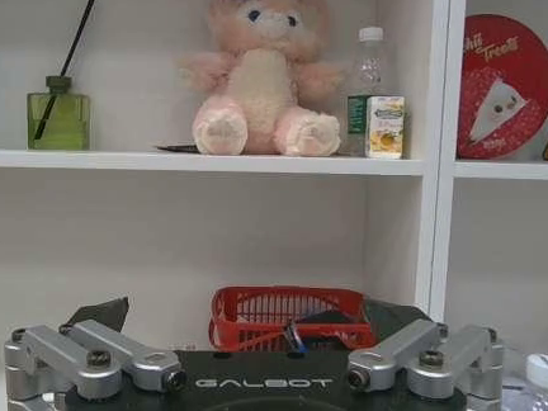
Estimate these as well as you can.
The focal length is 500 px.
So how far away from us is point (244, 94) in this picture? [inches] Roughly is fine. That's 28 inches.
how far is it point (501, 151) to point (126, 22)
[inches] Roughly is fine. About 25 inches, straight-line.
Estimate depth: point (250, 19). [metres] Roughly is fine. Somewhere near 0.72 metres.
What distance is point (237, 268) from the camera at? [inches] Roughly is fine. That's 34 inches.
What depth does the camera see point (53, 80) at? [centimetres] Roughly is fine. The depth is 75 centimetres.
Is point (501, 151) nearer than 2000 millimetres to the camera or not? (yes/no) Yes.
